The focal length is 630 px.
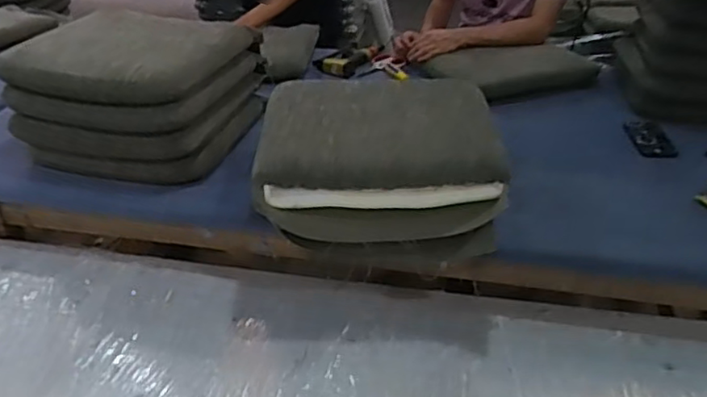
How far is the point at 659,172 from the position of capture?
1329 mm

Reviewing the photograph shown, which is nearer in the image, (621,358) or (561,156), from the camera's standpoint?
(621,358)

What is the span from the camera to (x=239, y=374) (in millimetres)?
1079

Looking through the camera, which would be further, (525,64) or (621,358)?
(525,64)

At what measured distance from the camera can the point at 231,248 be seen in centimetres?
136.5

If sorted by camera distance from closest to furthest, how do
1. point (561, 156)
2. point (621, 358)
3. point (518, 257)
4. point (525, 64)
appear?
1. point (621, 358)
2. point (518, 257)
3. point (561, 156)
4. point (525, 64)

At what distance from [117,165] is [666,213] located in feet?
3.584

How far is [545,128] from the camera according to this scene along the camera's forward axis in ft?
4.853

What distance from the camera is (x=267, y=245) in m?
1.327

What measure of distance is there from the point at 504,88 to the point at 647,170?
39.1 cm

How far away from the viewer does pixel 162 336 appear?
1149 millimetres

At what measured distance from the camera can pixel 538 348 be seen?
1.120 metres

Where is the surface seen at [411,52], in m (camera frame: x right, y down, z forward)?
(0.169, -0.430, 1.849)

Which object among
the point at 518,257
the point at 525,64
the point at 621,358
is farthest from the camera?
the point at 525,64

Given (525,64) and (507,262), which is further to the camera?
(525,64)

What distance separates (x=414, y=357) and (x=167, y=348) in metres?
0.440

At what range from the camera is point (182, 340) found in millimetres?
1144

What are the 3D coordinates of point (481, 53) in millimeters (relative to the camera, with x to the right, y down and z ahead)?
(365, -414, 1801)

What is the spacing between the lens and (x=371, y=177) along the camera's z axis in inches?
40.92

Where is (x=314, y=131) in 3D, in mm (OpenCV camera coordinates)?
(-71, -121, 1136)

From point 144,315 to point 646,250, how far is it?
0.921 m

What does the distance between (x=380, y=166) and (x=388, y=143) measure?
0.220ft

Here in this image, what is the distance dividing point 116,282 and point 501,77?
102.0cm
